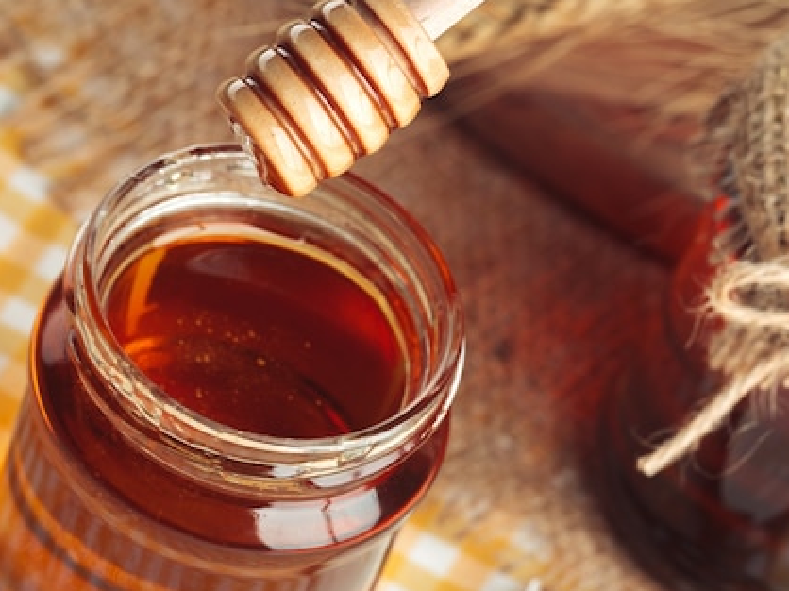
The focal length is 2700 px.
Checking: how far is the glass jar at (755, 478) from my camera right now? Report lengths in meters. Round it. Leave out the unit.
0.50
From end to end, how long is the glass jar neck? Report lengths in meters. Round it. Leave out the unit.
0.07
